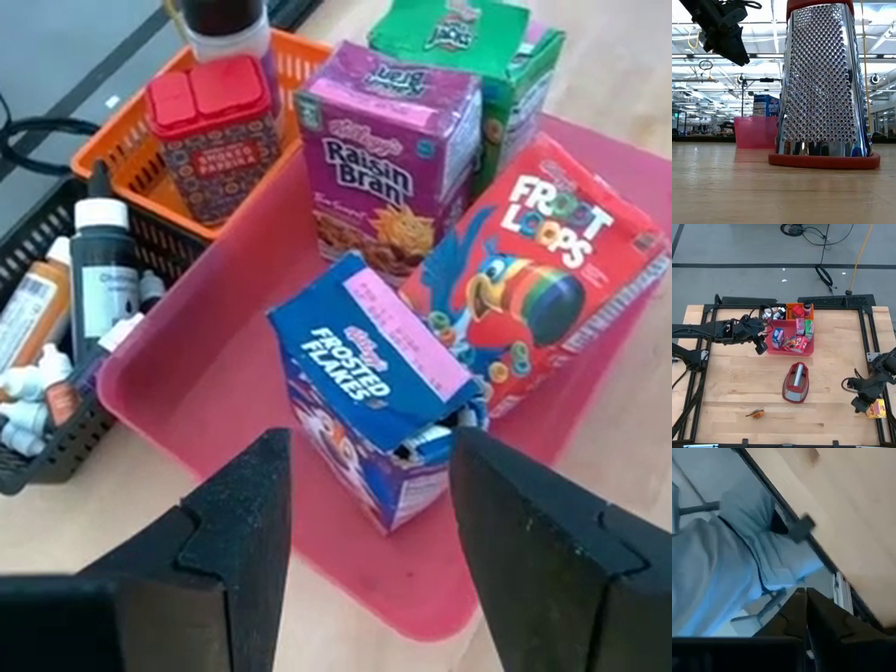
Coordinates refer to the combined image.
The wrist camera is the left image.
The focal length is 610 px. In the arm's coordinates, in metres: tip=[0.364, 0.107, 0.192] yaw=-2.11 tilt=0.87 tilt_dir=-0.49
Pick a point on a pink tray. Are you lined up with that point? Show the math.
Pink tray: pixel (213, 391)
Where the gripper would land if lowered straight down: (361, 594)
Error right in the image ≈ -0.077 m
Error up in the image ≈ 0.105 m
Image right, in the arm's axes = (cos(yaw), sin(yaw)) = (cos(-2.11), sin(-2.11)) = (-0.513, -0.858)
Image up, in the arm's axes = (-sin(yaw), cos(yaw)) = (0.858, -0.513)
Move = error right · image right + error up · image up = -0.077 · (-0.513, -0.858) + 0.105 · (0.858, -0.513) = (0.130, 0.012) m
Target = tip + move = (0.364, 0.107) + (0.130, 0.012) = (0.494, 0.119) m
Distance to move = √(0.130² + 0.012²) = 0.131 m
Lined up (within 0.02 m)? 0.131 ≥ 0.02, so no
